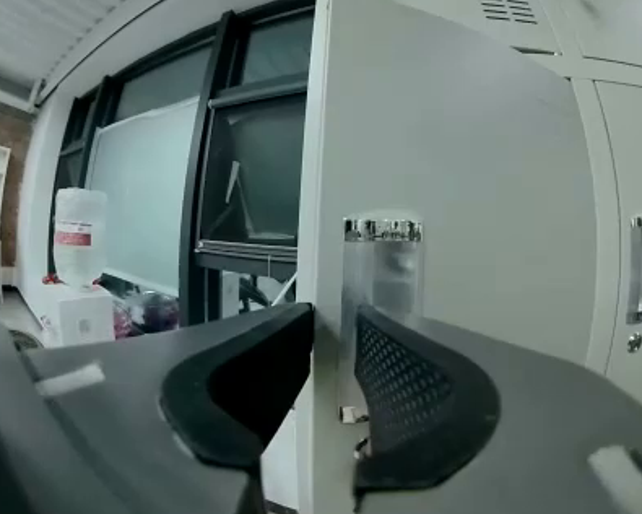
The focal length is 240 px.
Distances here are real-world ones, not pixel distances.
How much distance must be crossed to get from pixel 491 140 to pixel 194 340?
177 millimetres

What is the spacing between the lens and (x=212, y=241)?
116.5cm

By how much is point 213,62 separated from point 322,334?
161.7cm

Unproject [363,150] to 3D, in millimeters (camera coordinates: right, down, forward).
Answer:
(21, -52, 111)

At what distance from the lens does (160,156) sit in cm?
139.4

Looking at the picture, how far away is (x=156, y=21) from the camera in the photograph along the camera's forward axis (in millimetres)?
1071

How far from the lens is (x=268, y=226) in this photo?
127.8cm

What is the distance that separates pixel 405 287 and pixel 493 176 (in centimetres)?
8.4

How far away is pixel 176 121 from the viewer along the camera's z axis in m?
1.334

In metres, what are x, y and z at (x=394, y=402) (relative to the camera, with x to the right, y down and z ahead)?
(0.027, 0.057, 0.090)

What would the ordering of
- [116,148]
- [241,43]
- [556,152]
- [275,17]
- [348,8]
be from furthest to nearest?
[116,148] → [241,43] → [275,17] → [556,152] → [348,8]

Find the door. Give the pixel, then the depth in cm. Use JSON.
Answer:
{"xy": [468, 192], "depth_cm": 11.9}

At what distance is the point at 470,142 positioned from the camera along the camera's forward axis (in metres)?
0.115

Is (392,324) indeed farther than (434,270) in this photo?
No

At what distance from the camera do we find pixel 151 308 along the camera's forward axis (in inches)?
67.09

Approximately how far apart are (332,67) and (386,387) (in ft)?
0.504

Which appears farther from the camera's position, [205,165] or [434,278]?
[205,165]

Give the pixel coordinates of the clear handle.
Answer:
[381, 246]

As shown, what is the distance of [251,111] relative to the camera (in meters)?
1.134
